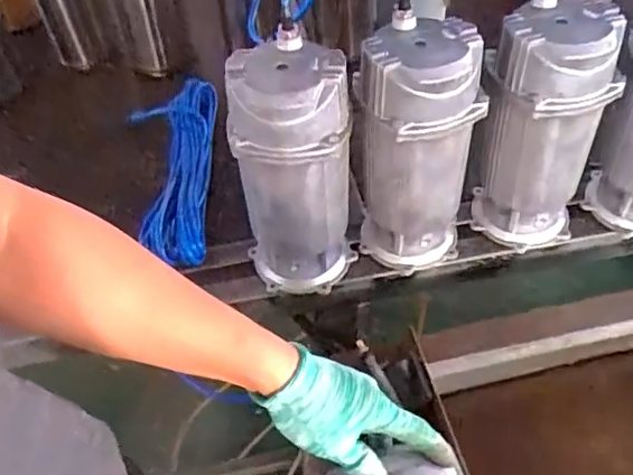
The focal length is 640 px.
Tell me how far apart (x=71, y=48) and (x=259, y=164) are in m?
0.719

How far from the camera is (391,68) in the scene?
0.653 m

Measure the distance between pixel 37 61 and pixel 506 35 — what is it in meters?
0.915

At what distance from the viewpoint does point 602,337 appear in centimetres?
80.6

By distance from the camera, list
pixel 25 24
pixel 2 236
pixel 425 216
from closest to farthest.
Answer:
pixel 2 236 < pixel 425 216 < pixel 25 24

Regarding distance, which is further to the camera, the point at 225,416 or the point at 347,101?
the point at 225,416

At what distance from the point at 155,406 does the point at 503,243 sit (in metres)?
0.814

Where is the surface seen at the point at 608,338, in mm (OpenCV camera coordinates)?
(371, 128, 811)

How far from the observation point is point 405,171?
720 mm

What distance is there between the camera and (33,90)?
4.067 feet

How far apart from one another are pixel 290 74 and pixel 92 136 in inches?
30.51

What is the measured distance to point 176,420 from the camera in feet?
4.356

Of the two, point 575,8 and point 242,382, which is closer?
point 242,382

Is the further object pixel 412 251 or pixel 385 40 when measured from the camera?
pixel 412 251

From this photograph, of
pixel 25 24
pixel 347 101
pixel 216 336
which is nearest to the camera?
pixel 216 336

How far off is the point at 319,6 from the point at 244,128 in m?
0.640

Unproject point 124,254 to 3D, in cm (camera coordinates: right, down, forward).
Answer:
(-14.4, 1.3, 48.0)

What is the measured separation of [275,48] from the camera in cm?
67.6

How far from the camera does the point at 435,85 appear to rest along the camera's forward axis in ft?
2.121

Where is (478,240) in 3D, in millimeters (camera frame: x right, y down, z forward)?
(225, 4, 884)

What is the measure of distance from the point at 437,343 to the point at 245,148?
32.8cm

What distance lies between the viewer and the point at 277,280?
0.839 metres

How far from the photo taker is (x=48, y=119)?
1.274 meters
